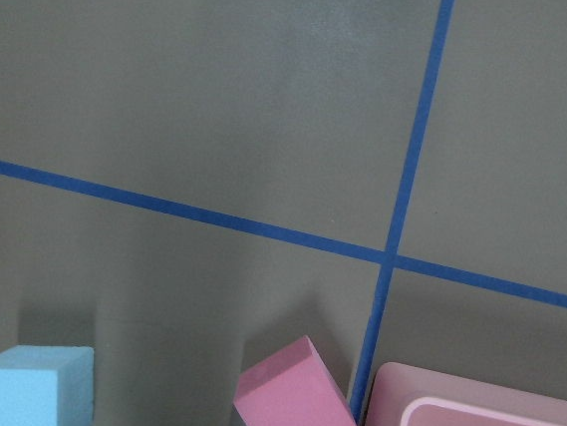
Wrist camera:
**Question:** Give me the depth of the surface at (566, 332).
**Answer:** 14.0 inches

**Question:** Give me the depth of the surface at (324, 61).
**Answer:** 14.2 inches

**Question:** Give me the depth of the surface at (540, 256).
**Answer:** 14.0 inches

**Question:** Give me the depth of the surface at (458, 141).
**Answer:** 14.1 inches

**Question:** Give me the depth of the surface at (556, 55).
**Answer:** 14.2 inches

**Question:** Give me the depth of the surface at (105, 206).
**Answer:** 14.0 inches

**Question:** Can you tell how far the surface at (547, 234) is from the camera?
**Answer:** 14.1 inches

